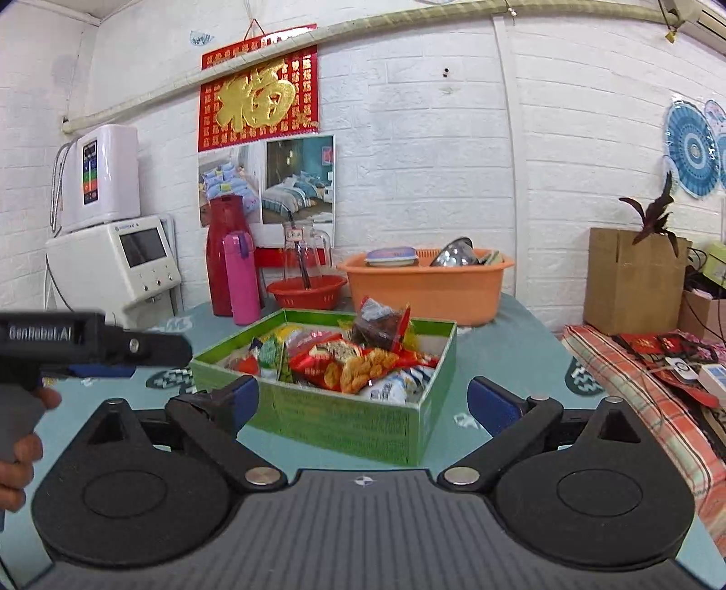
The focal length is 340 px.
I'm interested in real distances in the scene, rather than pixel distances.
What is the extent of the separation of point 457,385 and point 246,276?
0.474 m

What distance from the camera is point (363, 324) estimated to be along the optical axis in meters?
0.388

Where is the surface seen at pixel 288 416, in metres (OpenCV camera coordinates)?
(-0.071, 0.116, 0.304)

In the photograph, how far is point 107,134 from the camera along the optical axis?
2.068ft

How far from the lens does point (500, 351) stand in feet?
1.575

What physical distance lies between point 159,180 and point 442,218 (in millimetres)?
831

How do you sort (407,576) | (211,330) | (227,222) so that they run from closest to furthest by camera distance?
(407,576) < (211,330) < (227,222)

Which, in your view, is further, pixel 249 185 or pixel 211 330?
pixel 249 185

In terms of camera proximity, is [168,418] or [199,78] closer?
[168,418]

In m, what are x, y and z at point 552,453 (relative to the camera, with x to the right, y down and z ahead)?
(0.039, 0.033, 0.057)

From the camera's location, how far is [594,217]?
0.705 m

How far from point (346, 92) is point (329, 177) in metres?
0.228

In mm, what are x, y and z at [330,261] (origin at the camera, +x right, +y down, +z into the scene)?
(-80, -83, 818)

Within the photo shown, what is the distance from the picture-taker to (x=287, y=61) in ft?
2.348

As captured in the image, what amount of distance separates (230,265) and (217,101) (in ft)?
1.666

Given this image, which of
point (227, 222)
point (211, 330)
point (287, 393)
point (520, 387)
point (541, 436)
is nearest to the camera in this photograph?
point (541, 436)

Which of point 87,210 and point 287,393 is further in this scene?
point 87,210

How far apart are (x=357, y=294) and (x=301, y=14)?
0.790 m

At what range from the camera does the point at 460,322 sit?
582 millimetres

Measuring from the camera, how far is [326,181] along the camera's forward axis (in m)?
0.774

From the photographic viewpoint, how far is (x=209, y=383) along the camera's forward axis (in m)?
0.345

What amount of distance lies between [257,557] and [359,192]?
809 mm

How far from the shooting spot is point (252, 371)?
357mm
